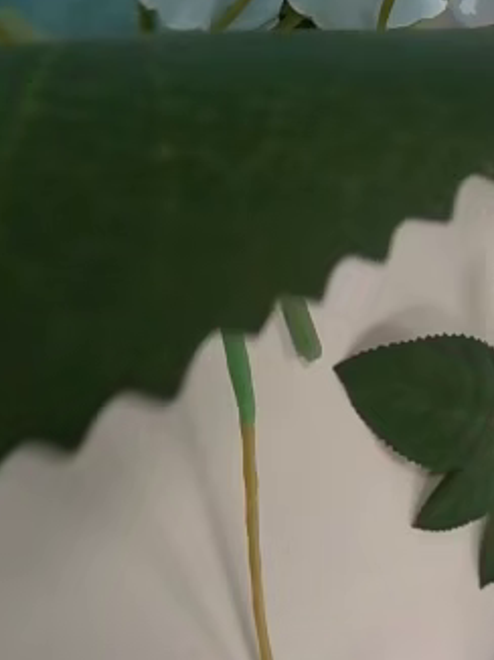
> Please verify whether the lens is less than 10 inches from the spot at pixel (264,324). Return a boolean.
true
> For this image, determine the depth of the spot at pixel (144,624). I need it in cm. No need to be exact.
18
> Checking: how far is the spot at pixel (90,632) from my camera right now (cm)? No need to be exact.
17
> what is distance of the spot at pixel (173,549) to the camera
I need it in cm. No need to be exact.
19
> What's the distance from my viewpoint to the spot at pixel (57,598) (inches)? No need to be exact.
7
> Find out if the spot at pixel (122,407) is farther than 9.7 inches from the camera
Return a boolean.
false
